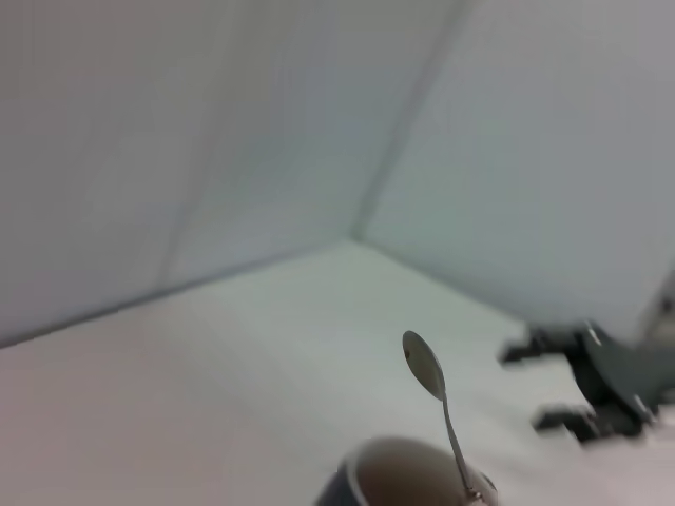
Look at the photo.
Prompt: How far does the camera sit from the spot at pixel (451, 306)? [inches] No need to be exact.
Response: 30 inches.

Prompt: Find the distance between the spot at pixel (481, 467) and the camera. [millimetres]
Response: 477 millimetres.

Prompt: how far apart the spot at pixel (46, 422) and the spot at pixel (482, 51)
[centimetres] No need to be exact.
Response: 65 centimetres.

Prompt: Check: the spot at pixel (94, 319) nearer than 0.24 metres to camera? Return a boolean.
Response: False

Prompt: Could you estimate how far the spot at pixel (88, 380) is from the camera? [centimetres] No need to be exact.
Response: 43 centimetres.

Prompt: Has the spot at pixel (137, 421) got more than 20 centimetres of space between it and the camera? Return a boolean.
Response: True

